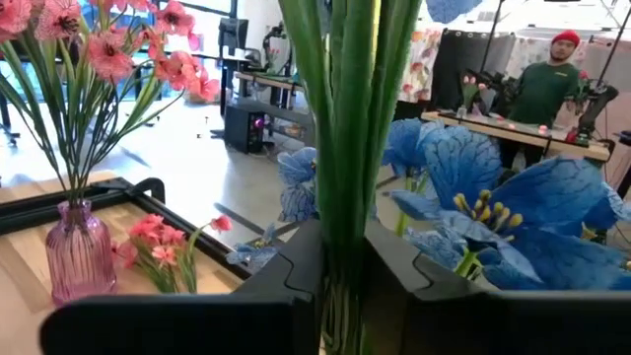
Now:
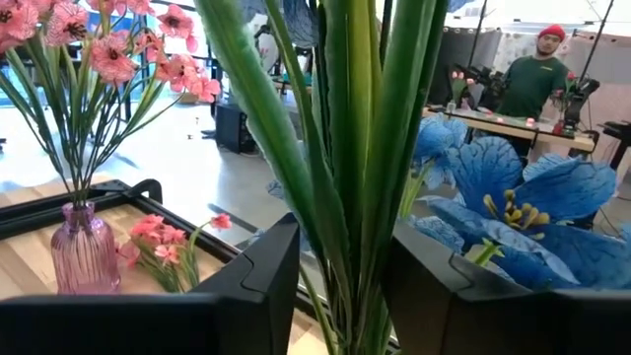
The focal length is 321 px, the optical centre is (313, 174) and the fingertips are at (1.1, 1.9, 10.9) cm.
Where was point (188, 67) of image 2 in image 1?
[186, 65]
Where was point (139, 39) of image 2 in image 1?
[137, 36]
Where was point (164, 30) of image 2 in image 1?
[163, 26]
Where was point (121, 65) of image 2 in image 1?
[118, 62]
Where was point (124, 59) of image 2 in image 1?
[121, 56]
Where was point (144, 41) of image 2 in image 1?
[141, 38]
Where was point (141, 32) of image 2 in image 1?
[139, 28]
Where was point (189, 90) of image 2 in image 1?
[188, 88]
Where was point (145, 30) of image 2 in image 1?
[142, 26]
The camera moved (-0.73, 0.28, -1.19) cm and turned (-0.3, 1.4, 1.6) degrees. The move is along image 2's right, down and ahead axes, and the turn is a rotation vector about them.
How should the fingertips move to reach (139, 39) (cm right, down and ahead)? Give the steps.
Match in image 1: (137, 36)
Lens distortion: small
Without the rotation = (137, 36) rotated by (0.3, -1.4, -1.6) degrees = (122, 37)
Parallax in x = 122 - 139 = -17 px
Pixels from centre = 122 - 313 = -191 px
Depth = (focal length * move right - pixels from centre * move ahead) / parallax = (321 * (-0.73) - (-191) * (-1.19)) / (-17) = (-234.33 - 227.29) / (-17) = -461.62 / (-17) = 27.2 cm
Right of the camera ≈ -15.0 cm
Down from the camera ≈ -11.5 cm
Offset = (right, down, depth) - fingertips = (-15.0, -11.5, 27.2) - (1.1, 1.9, 10.9) = (-16.1, -13.4, 16.3) cm
Between the fingers? no
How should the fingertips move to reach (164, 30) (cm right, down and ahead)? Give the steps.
Match in image 1: (163, 26)
Lens distortion: small
Without the rotation = (163, 26) rotated by (0.3, -1.4, -1.6) degrees = (149, 27)
Parallax in x = 149 - 164 = -15 px
Pixels from centre = 149 - 313 = -164 px
Depth = (focal length * move right - pixels from centre * move ahead) / parallax = (321 * (-0.73) - (-164) * (-1.19)) / (-15) = (-234.33 - 195.16) / (-15) = -429.49 / (-15) = 28.6 cm
Right of the camera ≈ -13.5 cm
Down from the camera ≈ -13.0 cm
Offset = (right, down, depth) - fingertips = (-13.5, -13.0, 28.6) - (1.1, 1.9, 10.9) = (-14.6, -14.9, 17.7) cm
Between the fingers? no
